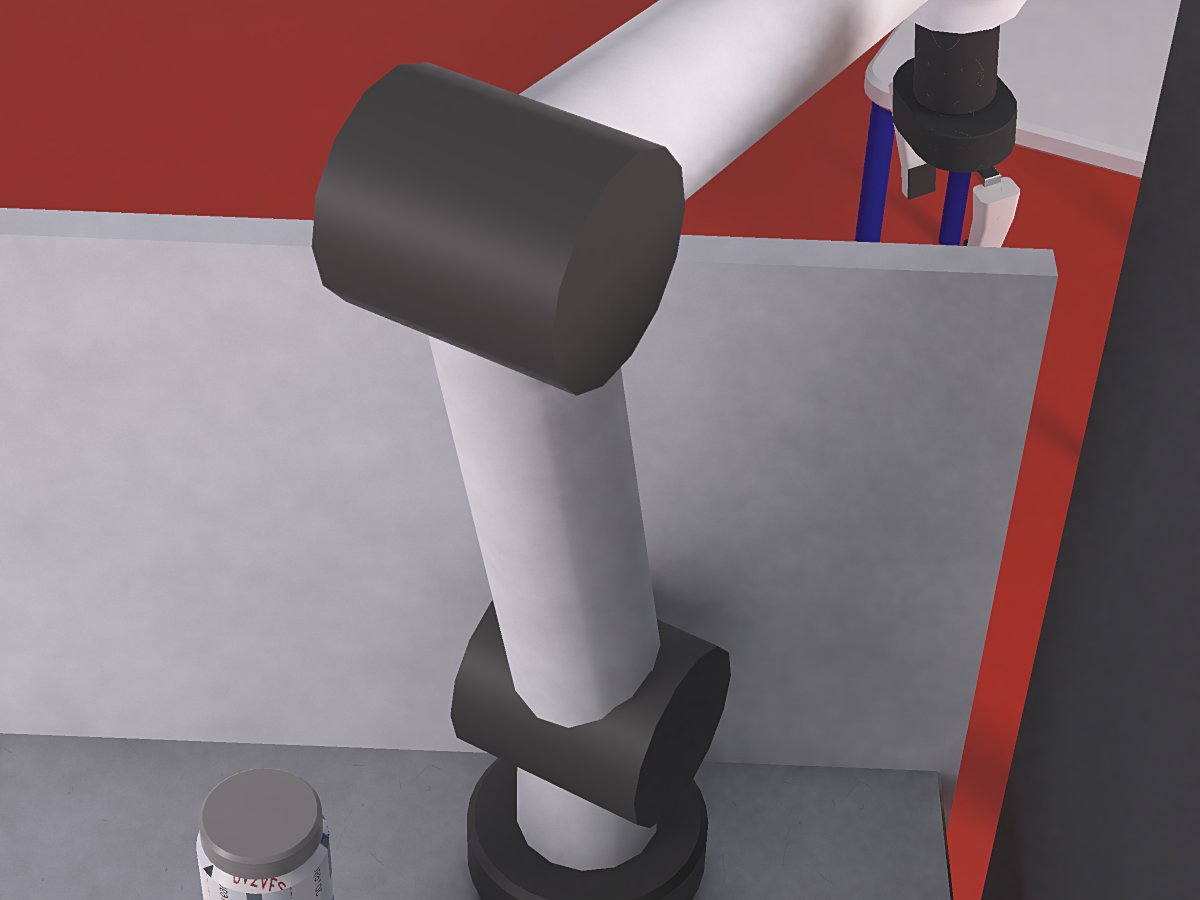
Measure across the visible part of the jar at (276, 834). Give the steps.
True span ≈ 5.9 cm
Edges: (198, 834), (328, 834)
Apparent span = 328 - 198 = 130 px
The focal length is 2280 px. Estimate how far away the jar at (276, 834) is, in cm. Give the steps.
Distance = focal length × true span / apparent span = 2280 × 5.9 / 130 = 103.5 cm
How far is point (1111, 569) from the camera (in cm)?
104.0
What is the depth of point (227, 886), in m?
1.029
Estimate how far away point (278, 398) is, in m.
1.085
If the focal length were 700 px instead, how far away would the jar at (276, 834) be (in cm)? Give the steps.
Distance = focal length × true span / apparent span = 700 × 5.9 / 130 = 31.8 cm
